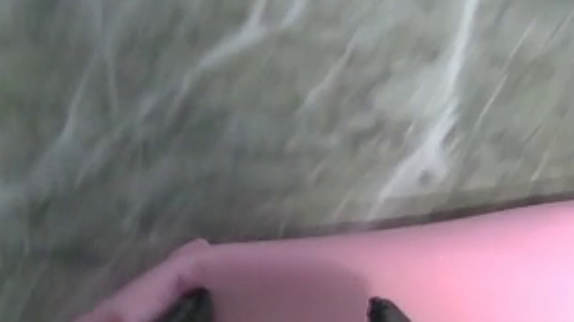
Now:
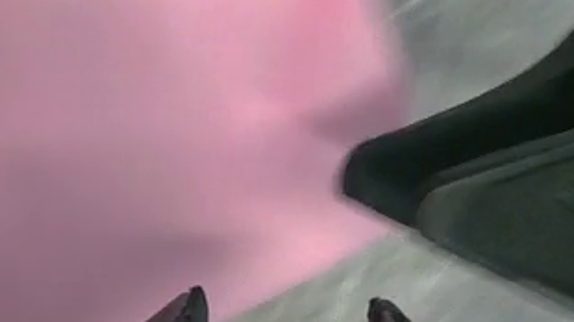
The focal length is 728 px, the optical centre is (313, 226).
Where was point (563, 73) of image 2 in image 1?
moved
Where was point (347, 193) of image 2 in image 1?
moved
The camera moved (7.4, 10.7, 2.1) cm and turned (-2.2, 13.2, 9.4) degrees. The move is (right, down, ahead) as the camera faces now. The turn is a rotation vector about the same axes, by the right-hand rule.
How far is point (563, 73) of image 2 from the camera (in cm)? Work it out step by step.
Same point in image 1: it moved, so can't triangulate
Depth ≈ 19.4 cm
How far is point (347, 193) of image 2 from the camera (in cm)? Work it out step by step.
Same point in image 1: it moved, so can't triangulate
Depth ≈ 17.7 cm
